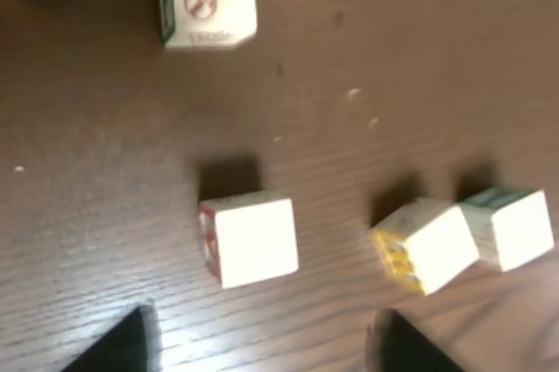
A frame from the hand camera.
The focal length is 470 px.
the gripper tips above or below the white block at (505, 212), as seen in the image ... below
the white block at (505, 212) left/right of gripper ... right
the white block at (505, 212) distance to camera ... 22.7 cm
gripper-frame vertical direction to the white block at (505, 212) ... down
